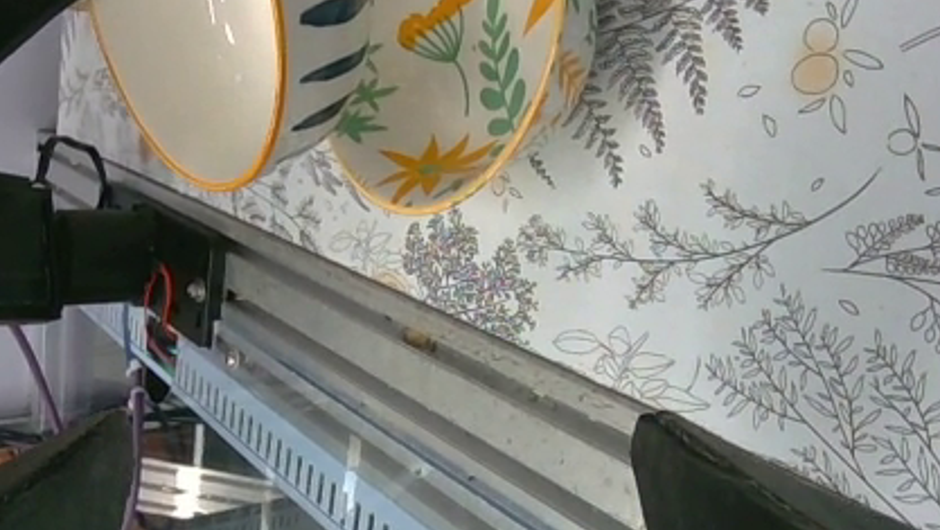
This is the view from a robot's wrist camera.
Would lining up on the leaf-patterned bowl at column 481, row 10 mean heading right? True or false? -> True.
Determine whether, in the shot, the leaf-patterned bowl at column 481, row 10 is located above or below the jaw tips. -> Above.
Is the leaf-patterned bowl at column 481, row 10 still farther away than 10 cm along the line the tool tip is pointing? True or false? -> True.
